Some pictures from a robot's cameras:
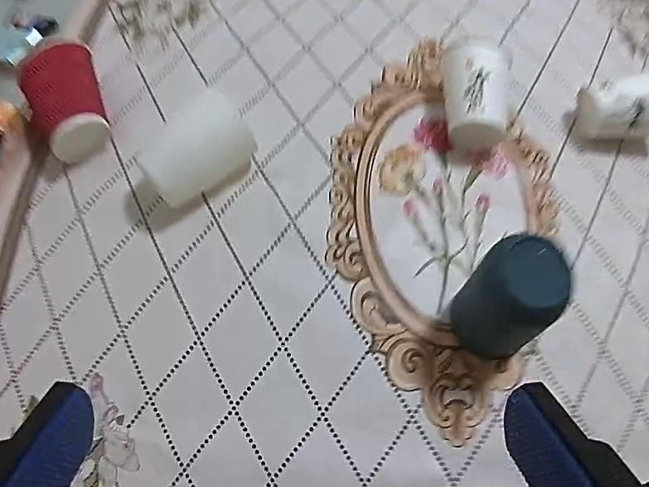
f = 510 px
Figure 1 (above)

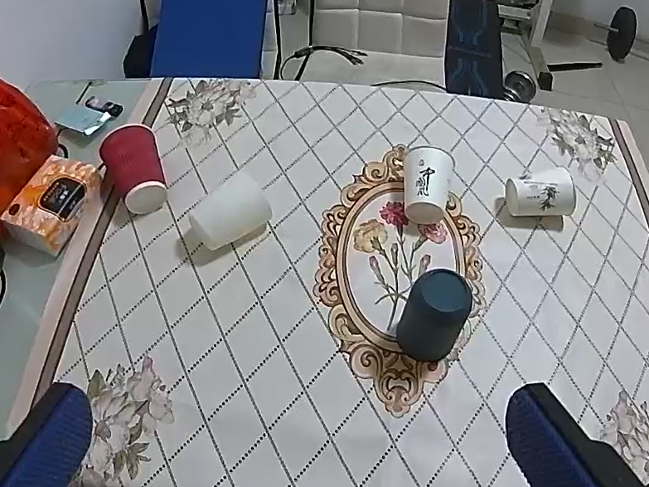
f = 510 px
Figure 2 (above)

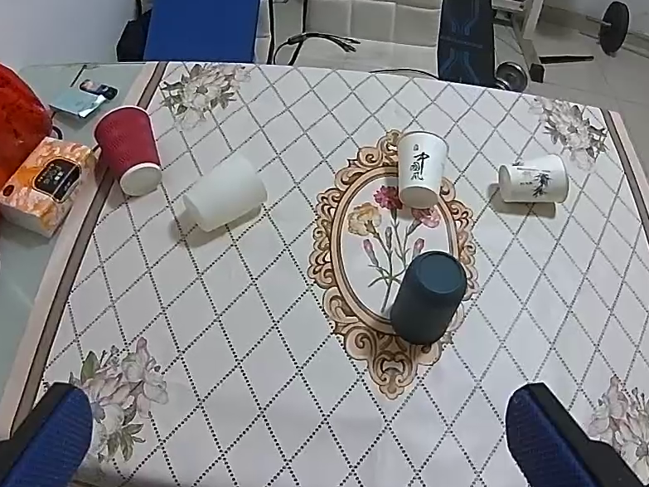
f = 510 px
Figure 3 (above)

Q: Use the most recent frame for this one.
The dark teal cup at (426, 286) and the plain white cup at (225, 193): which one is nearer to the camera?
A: dark teal cup
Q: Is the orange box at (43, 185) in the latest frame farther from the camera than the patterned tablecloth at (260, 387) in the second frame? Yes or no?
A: Yes
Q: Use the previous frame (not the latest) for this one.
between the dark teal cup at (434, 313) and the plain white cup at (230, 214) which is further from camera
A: plain white cup
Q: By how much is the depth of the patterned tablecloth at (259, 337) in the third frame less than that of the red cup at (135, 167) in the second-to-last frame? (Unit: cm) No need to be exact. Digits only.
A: 9
